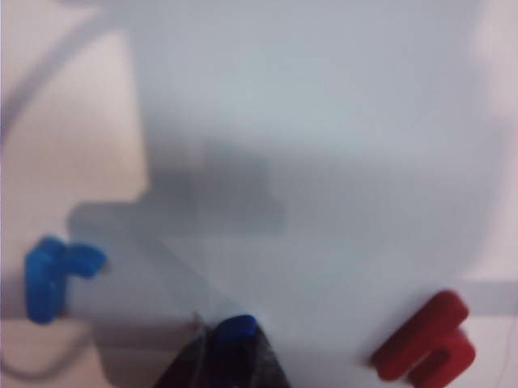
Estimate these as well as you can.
### How far left/right must the TCP travel to sit in line with the red letter @ (425, 343) in mm?
51 right

### Tell the distance of the fingers tips to the dark blue letter @ (235, 327). (in mm) Leave out the unit.
4

### Depth estimate for the light blue letter @ (53, 271), please. (in mm) Leave out the unit.
83

### Is the target, the light blue letter @ (53, 271), left or right of where the fingers are?
left

